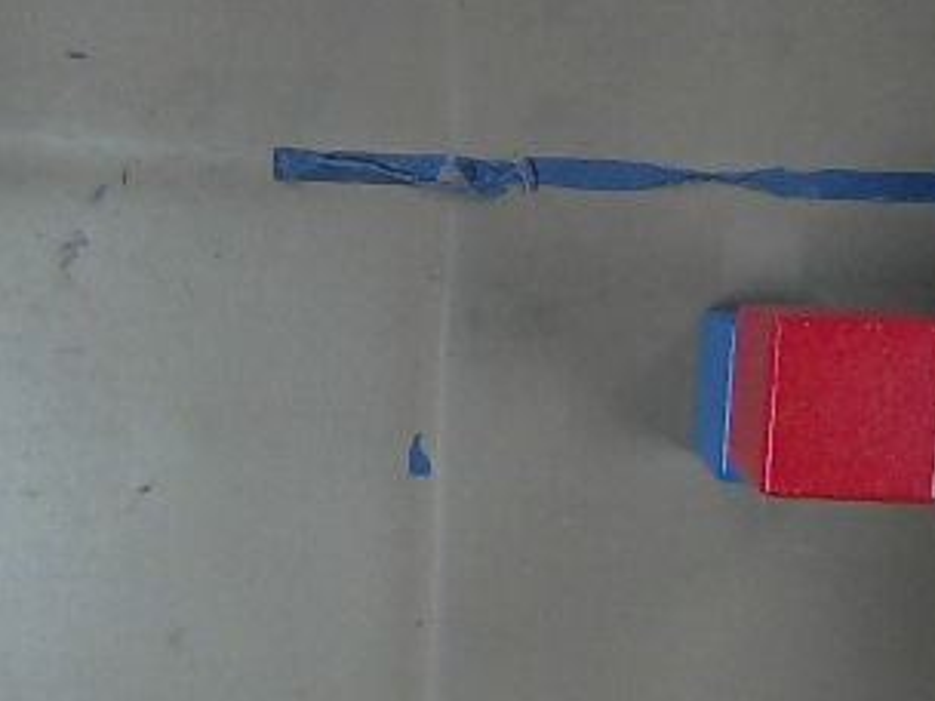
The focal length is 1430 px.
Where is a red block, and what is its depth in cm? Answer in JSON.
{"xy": [841, 395], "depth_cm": 38.7}
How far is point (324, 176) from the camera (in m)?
0.47
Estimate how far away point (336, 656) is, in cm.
49.0
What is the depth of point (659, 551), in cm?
48.8
